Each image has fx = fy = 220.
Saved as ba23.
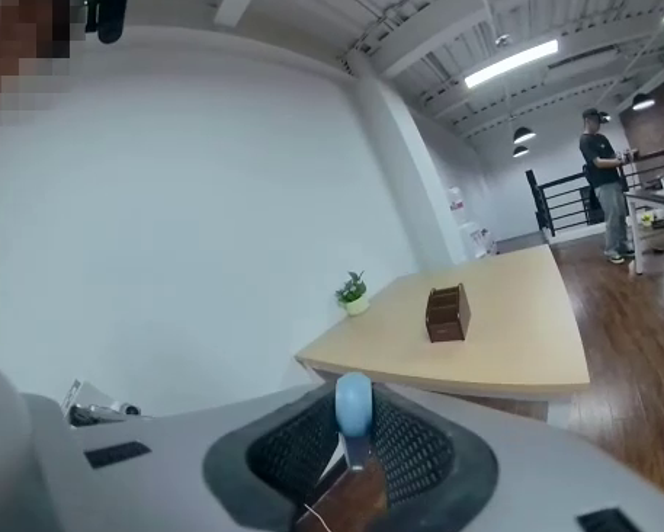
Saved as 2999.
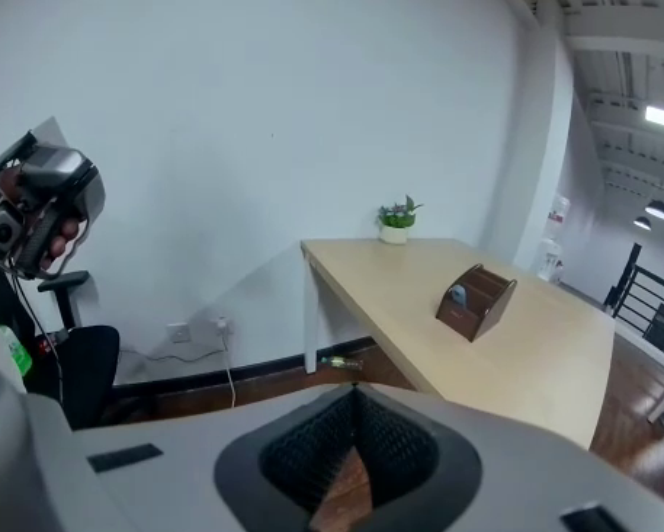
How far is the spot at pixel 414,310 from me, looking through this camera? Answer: Roughly 0.48 m
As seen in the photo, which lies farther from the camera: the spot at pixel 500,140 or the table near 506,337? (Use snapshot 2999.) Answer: The spot at pixel 500,140
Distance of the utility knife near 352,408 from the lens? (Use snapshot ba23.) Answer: Roughly 0.09 m
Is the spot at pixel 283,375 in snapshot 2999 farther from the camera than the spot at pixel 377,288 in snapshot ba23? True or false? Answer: False
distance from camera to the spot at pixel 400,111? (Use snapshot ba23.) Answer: Roughly 1.77 m
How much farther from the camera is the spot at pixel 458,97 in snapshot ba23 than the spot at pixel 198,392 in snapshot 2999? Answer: 1.67 m
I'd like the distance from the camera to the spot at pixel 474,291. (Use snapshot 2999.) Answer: Roughly 0.41 m
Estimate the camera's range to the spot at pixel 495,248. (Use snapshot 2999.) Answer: Roughly 1.37 m
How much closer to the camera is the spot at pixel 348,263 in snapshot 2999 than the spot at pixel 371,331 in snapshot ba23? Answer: 0.17 m
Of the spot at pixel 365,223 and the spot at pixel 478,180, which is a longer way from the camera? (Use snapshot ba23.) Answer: The spot at pixel 478,180
